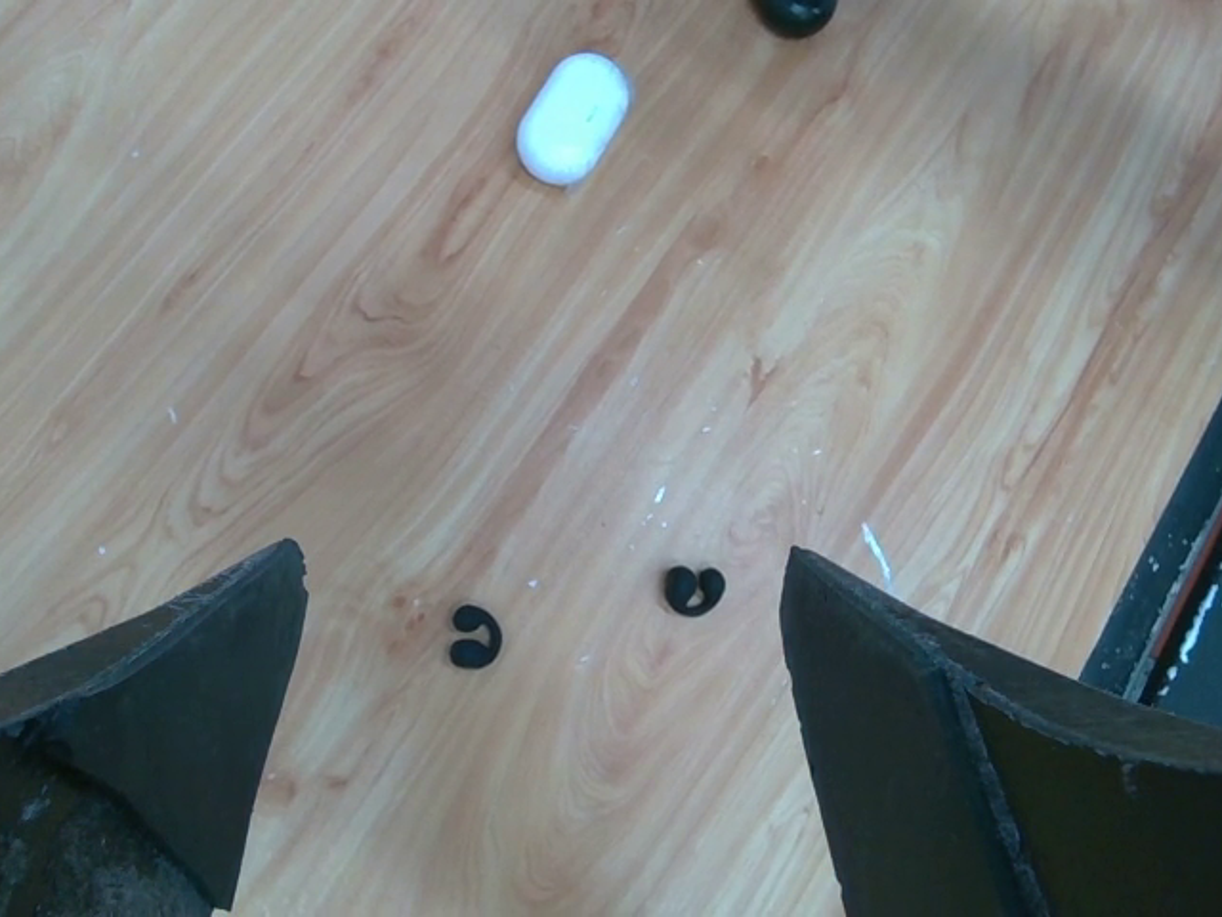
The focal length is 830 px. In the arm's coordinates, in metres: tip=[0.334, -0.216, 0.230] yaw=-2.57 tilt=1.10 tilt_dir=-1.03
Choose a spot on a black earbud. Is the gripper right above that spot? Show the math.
Black earbud: at (474, 654)
Where the gripper would land: (510, 606)
Offset right in the picture ≈ -0.015 m
Offset up in the picture ≈ -0.021 m
Picture right, in the arm's axes = (cos(yaw), sin(yaw)) = (cos(-2.57), sin(-2.57)) = (-0.841, -0.541)
Picture up, in the arm's axes = (-sin(yaw), cos(yaw)) = (0.541, -0.841)
Move = offset right · picture right + offset up · picture up = -0.015 · (-0.841, -0.541) + (-0.021) · (0.541, -0.841) = (0.001, 0.026) m
Target = tip + move = (0.334, -0.216) + (0.001, 0.026) = (0.335, -0.190) m
Length of the move = √(0.001² + 0.026²) = 0.026 m
Lined up (within 0.02 m)? 0.026 ≥ 0.02, so no
